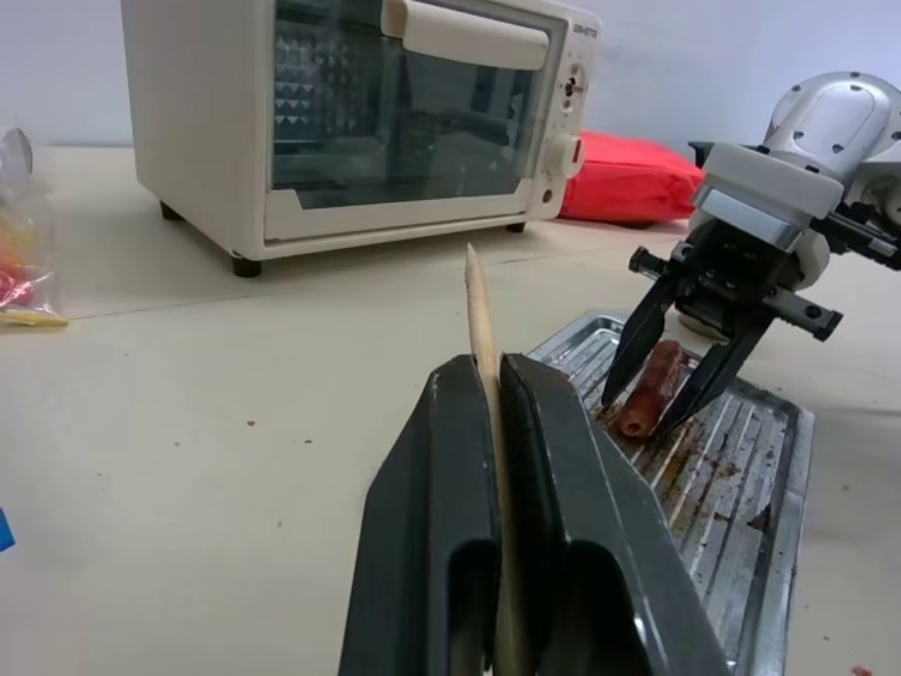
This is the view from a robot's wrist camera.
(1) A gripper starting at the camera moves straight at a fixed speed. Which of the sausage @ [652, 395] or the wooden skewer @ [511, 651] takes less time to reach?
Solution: The wooden skewer.
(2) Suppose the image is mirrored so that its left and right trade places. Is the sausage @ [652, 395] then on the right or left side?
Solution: Left.
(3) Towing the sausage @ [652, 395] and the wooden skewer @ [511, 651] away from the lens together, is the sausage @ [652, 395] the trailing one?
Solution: No.
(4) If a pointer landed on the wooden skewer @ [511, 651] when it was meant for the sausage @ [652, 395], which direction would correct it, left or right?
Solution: Right.
